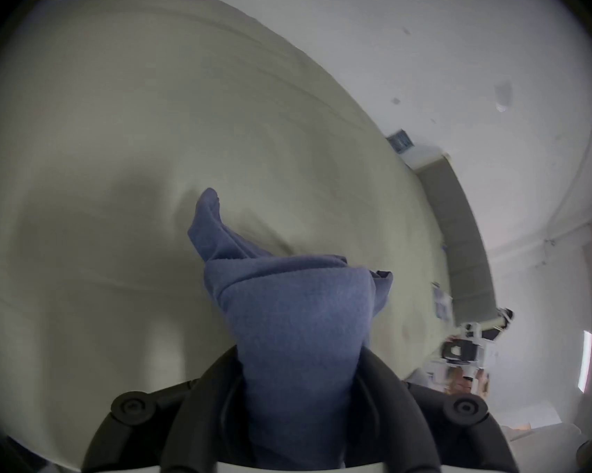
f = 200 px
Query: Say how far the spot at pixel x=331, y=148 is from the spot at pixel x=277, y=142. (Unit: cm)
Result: Roughly 12cm.
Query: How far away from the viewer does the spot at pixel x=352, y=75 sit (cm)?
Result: Around 75cm.
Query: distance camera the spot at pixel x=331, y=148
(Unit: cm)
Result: Looks like 31cm.
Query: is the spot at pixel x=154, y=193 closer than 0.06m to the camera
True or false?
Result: False.
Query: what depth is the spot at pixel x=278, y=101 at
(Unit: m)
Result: About 0.26m.
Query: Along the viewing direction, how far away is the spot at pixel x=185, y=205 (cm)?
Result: Approximately 14cm.
